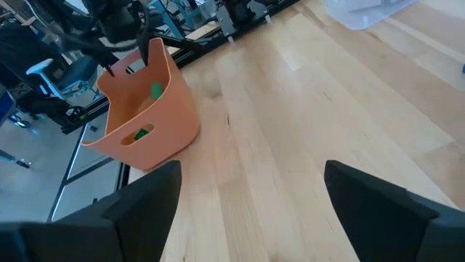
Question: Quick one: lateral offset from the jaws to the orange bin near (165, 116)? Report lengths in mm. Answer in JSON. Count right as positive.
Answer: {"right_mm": -113}

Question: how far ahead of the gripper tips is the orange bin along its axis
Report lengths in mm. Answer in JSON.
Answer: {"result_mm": 251}

